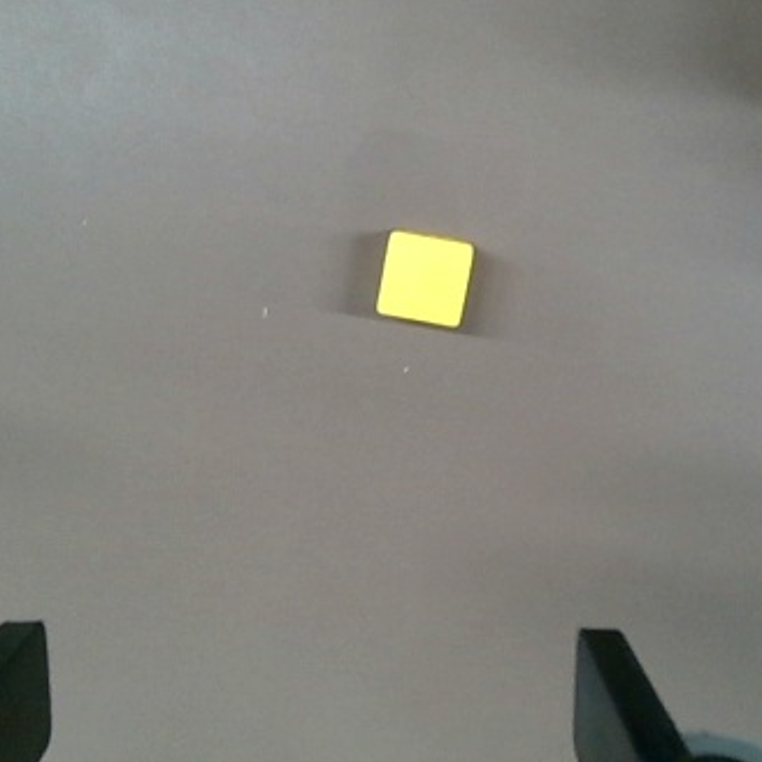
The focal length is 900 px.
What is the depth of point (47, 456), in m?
0.608
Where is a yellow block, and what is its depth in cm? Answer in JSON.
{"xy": [428, 268], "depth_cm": 53.5}
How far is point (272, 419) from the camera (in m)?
0.596
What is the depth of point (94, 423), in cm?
60.3
